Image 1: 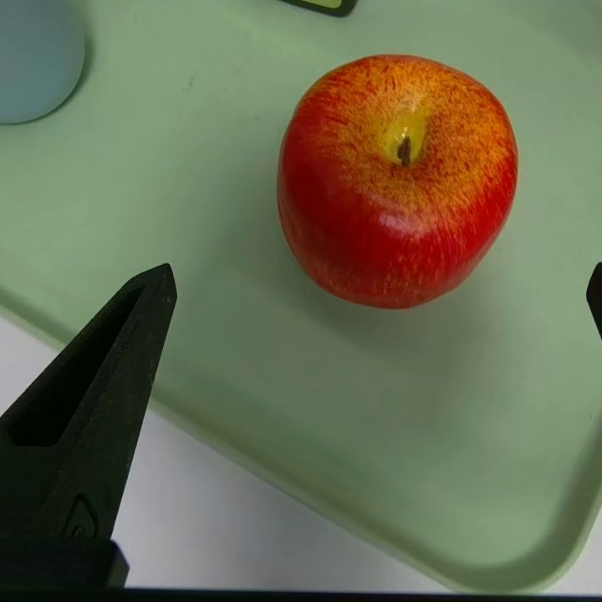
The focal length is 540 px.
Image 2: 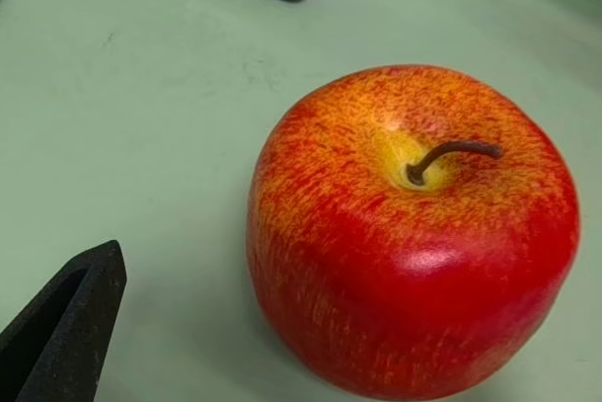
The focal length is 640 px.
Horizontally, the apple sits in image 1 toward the right.
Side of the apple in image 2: right.
